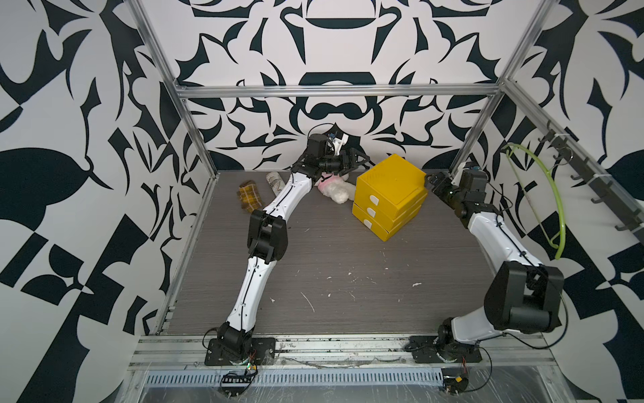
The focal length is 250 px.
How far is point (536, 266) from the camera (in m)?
0.459
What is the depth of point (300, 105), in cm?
101.5
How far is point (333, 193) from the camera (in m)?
1.014
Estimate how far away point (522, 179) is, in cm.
84.9
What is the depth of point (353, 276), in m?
0.906
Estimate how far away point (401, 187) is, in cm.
87.7
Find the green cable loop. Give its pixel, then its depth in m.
(560, 245), 0.675 m
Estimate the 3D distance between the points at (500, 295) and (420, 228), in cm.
58.4
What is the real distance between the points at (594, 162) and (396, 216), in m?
0.505
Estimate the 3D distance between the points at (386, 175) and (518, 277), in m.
0.531
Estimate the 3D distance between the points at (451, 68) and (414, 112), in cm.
19.7
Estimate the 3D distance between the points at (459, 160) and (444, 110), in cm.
28.2
